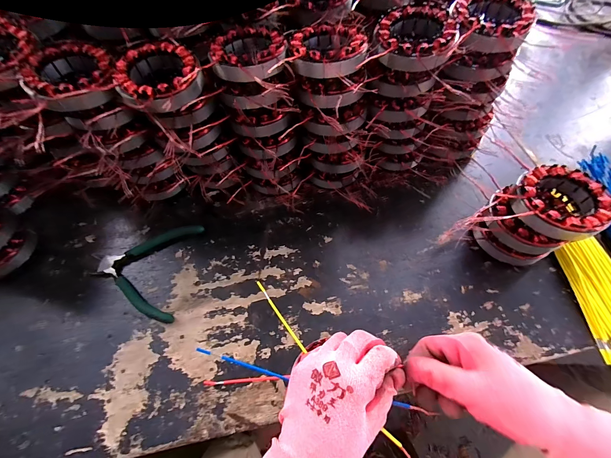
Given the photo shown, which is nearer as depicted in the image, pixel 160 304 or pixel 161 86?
pixel 161 86

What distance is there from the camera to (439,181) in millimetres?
425

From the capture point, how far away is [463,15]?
0.973ft

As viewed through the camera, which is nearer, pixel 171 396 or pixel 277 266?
pixel 171 396

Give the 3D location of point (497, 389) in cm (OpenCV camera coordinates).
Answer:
(14.8, 12.4, 20.9)

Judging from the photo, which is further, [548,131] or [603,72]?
[603,72]

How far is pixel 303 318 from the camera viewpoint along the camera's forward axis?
325 millimetres

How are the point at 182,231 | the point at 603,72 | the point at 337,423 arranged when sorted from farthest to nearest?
1. the point at 603,72
2. the point at 182,231
3. the point at 337,423

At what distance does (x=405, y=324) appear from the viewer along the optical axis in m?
0.317

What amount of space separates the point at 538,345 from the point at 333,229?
0.883ft

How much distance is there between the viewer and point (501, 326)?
312 millimetres

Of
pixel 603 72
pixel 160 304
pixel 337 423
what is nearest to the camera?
pixel 337 423

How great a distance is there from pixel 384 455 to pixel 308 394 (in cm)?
66.8

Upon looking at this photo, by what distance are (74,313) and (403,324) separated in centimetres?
40.4

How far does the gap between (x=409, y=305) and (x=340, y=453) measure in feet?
0.591

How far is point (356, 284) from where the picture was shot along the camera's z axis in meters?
0.346

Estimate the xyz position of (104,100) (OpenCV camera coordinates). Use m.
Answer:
(-0.219, -0.140, 0.295)

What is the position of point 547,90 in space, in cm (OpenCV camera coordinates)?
(45.6, -26.2, 51.0)

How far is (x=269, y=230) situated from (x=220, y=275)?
0.299 feet

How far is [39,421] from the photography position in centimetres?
27.6

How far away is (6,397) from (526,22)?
682 mm

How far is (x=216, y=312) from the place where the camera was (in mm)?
333

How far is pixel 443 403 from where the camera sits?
0.241 meters
